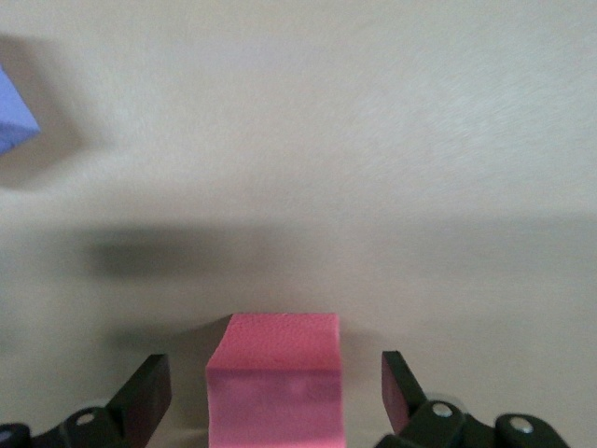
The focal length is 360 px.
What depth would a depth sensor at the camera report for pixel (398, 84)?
18.8 cm
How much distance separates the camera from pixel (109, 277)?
20.7 cm
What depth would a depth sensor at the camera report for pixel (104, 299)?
20.9 cm
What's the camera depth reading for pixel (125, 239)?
20.4 cm
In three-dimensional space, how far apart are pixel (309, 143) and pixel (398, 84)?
5.6 cm
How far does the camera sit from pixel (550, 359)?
20.4 cm
